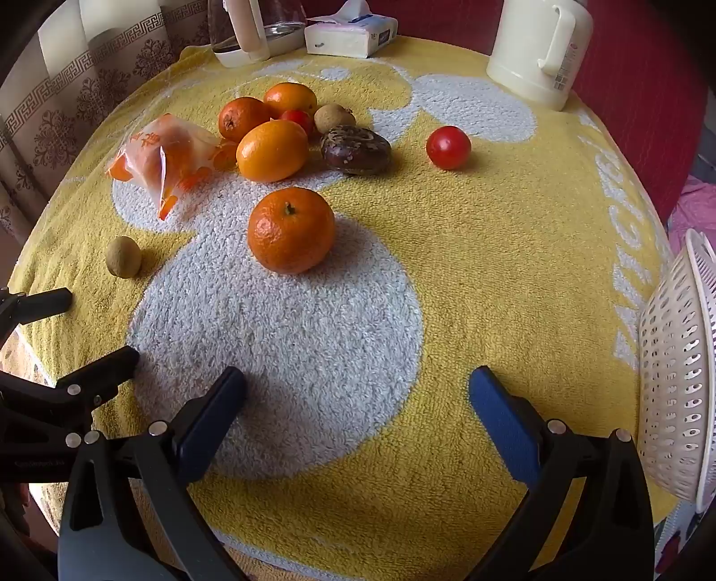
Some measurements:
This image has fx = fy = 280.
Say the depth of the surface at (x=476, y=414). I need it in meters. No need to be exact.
~0.10 meters
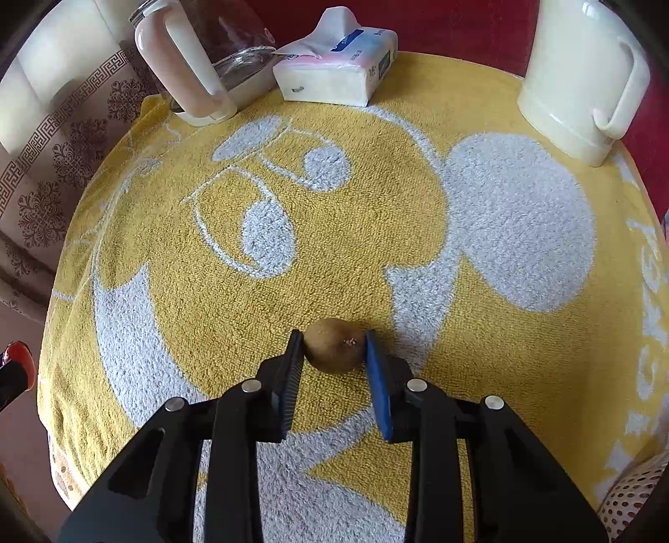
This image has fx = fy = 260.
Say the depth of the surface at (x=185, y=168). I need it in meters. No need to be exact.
~0.21 meters
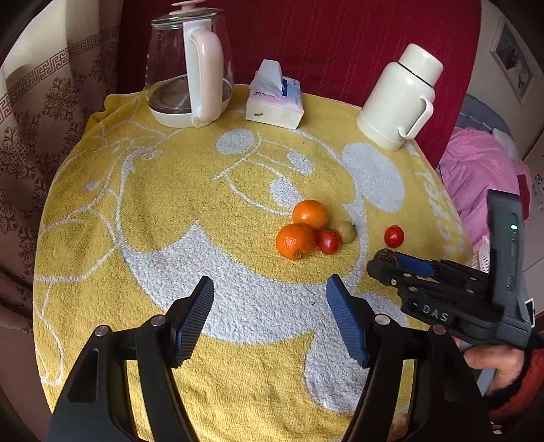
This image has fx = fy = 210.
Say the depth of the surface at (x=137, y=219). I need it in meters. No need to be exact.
~0.20 meters
